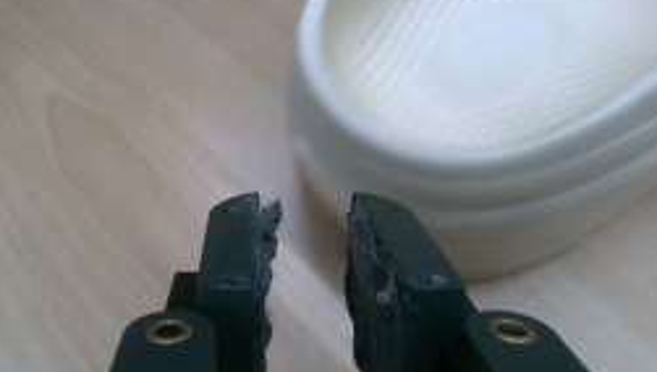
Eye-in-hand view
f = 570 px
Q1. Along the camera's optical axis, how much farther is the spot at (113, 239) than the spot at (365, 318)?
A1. 6.9 cm.

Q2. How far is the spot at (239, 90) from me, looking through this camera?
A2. 18.4 cm.

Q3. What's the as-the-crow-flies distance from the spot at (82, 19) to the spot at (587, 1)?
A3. 17.1 cm.

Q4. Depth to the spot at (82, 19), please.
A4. 20.4 cm.

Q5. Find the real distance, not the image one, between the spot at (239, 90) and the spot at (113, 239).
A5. 6.2 cm.

